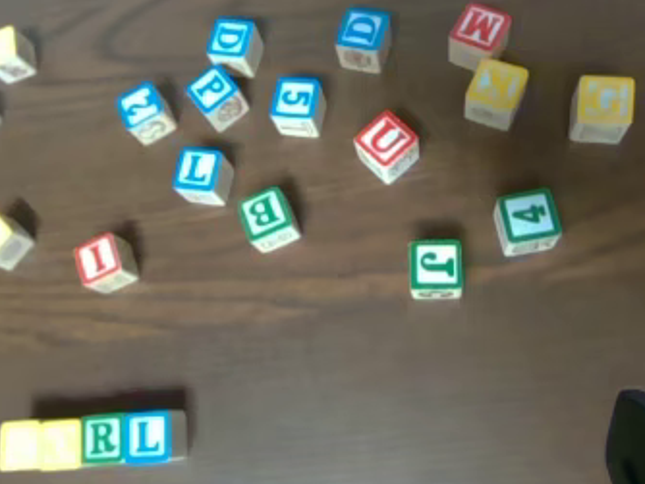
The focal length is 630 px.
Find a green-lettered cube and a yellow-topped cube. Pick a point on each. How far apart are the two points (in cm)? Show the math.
Green-lettered cube: pixel (528, 216), depth ~ 36.5 cm
Yellow-topped cube: pixel (497, 87), depth ~ 39.1 cm
Gap in the image plane ~ 8.2 cm
Depth gap = 39.1 - 36.5 = 2.6 cm
Distance = sqrt(gap in the image plane**2 + depth gap**2) = sqrt(8.2**2 + 2.6**2) = 8.6 cm
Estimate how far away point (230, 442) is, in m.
0.40
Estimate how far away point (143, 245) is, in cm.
45.7
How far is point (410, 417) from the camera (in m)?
0.38
